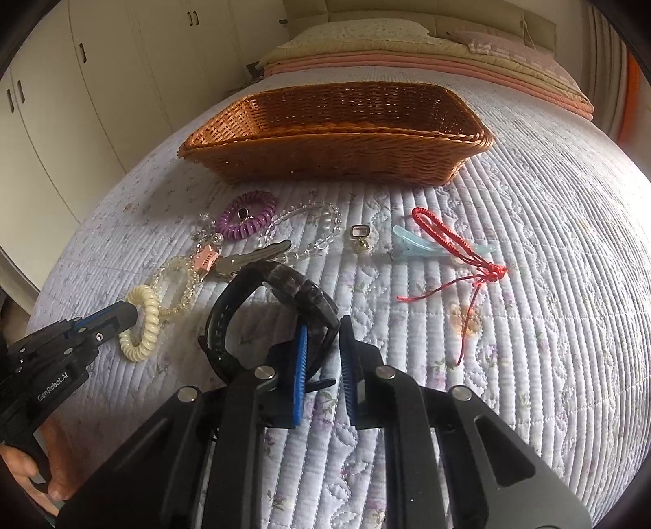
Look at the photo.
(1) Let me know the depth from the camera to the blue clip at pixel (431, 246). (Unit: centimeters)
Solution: The blue clip at pixel (431, 246) sits about 15.5 centimeters away.
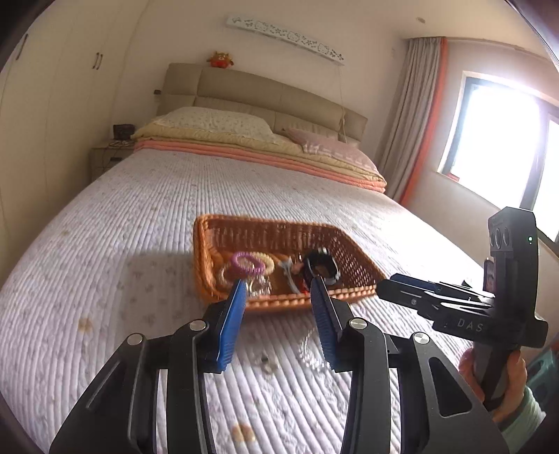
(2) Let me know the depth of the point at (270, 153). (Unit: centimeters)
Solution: The point at (270, 153) sits about 117.3 centimeters away.
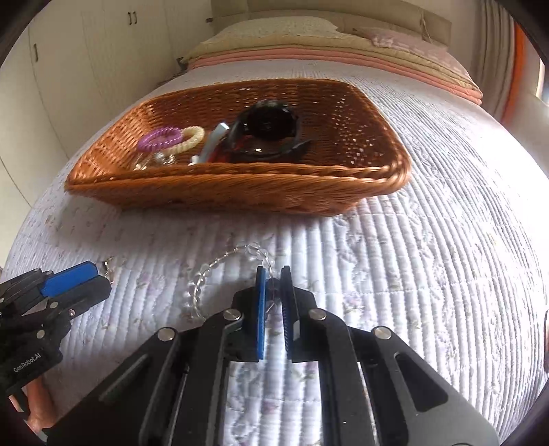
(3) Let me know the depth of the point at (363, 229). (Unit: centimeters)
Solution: The point at (363, 229) sits about 14.9 centimeters away.
